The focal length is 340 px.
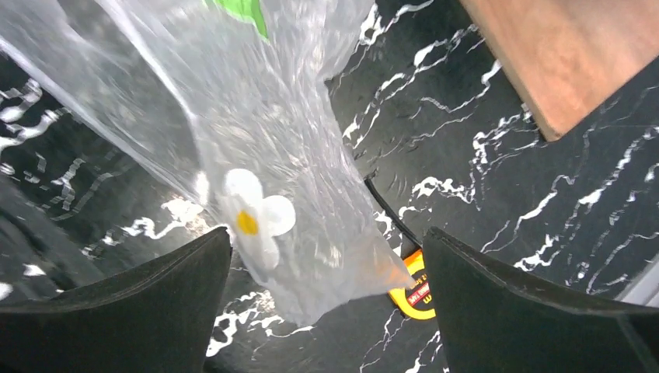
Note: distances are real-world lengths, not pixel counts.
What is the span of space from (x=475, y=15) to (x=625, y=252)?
0.310 metres

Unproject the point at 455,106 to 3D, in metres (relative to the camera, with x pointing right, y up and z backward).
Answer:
(0.121, 0.081, -0.327)

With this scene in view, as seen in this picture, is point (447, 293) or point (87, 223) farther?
point (87, 223)

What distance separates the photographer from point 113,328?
0.224 ft

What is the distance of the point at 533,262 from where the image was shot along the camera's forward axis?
1.153 ft

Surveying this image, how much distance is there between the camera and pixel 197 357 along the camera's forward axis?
4.39 inches

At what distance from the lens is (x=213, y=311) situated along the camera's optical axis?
0.127 metres

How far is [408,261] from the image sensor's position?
0.314m

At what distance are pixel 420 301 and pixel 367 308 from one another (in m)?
0.050

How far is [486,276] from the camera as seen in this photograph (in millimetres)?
90

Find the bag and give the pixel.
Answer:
(271, 155)

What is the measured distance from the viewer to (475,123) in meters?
0.332

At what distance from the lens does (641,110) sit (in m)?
0.369

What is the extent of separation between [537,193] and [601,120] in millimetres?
111

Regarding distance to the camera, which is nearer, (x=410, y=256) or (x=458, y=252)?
(x=458, y=252)

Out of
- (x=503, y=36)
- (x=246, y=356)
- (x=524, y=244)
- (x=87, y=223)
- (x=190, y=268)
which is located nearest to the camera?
(x=190, y=268)

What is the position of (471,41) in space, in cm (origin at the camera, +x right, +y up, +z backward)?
(13.8, 14.5, -32.7)

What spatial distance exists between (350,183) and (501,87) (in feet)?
0.601
